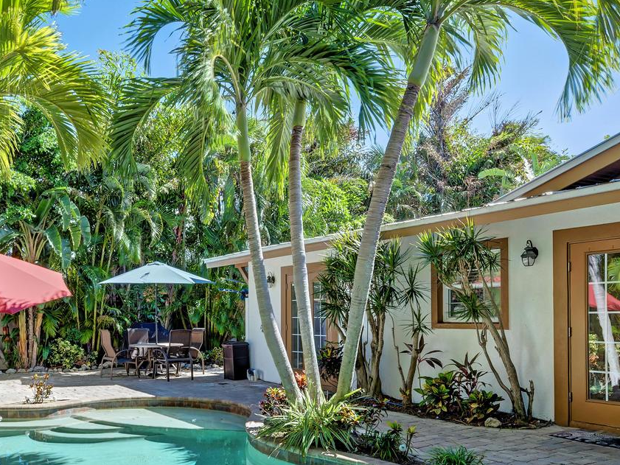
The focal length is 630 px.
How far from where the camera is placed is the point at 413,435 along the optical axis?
24.7 ft

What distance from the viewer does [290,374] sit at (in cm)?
799

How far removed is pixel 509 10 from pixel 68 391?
30.6ft

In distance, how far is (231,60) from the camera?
25.7 feet

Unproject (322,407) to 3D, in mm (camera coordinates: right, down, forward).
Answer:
(103, 2068, 7390)

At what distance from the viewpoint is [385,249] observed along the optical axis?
36.3 ft

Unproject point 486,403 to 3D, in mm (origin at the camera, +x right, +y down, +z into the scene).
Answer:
(2408, 2490, 9493)

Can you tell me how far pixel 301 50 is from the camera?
7.90 meters

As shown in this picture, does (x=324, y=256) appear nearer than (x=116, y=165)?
No

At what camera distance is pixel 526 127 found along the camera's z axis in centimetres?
2975

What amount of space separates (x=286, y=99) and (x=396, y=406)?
5.45 metres

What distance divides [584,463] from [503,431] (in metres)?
1.72

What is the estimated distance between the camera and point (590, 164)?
9.07 m

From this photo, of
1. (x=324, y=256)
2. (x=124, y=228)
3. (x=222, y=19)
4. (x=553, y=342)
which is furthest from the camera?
(x=124, y=228)

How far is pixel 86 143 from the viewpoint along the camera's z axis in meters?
6.28

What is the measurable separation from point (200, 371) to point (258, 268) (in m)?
8.23

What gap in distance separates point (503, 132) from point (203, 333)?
1817 cm

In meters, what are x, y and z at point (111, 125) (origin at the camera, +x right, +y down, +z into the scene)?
(-2.58, -1.37, 7.94)

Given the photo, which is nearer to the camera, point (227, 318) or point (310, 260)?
point (310, 260)

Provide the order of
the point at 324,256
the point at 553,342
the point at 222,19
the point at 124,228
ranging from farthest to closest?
the point at 124,228 > the point at 324,256 > the point at 553,342 > the point at 222,19

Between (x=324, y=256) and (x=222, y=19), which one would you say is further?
(x=324, y=256)

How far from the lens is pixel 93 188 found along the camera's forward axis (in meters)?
16.7

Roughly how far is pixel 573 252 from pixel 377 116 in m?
3.32
